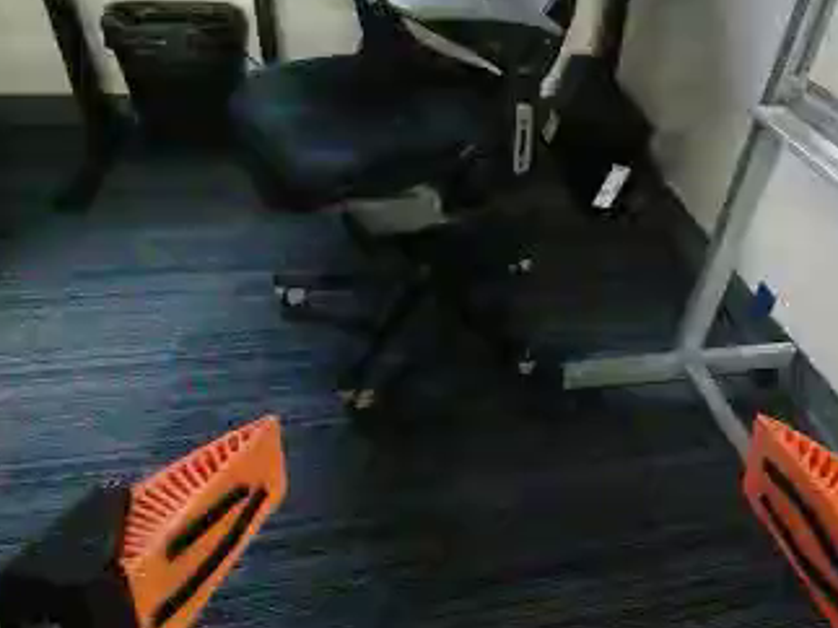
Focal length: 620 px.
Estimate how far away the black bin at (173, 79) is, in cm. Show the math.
Actual span ≈ 44.9 cm
Endpoints: (173, 1), (173, 146)
Apparent span = 146 - 1 = 145 px
Distance = focal length * actual span / apparent span = 620 * 44.9 / 145 = 192.0 cm
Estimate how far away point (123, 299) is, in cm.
148.0
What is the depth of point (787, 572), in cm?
109.7
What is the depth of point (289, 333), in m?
1.45
